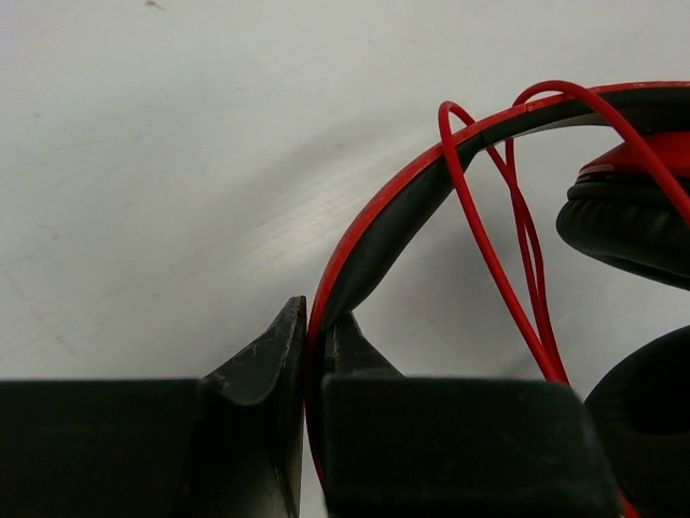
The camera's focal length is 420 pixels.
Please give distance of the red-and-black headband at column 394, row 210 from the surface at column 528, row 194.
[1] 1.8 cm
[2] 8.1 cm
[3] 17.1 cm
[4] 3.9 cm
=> 3
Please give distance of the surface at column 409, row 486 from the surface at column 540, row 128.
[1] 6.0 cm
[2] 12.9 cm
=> 2
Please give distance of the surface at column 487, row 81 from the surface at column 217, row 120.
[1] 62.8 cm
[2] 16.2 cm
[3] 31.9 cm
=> 2
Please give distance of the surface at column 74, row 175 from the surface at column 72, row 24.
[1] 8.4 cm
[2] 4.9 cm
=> 1
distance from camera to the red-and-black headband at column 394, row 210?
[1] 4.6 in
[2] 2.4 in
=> 1
